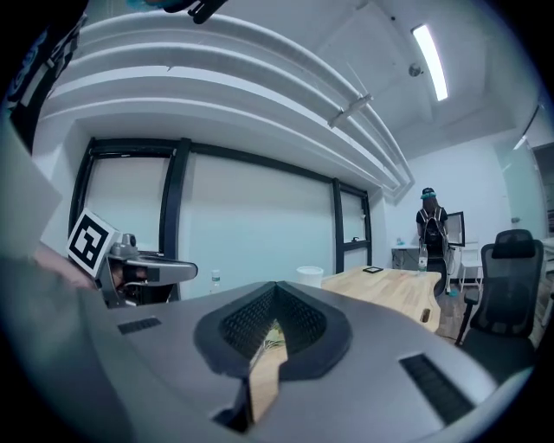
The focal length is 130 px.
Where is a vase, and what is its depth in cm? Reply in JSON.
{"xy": [310, 274], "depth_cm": 33.2}
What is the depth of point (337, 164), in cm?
125.8
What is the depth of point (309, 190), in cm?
146.3
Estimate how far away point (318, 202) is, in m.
1.51
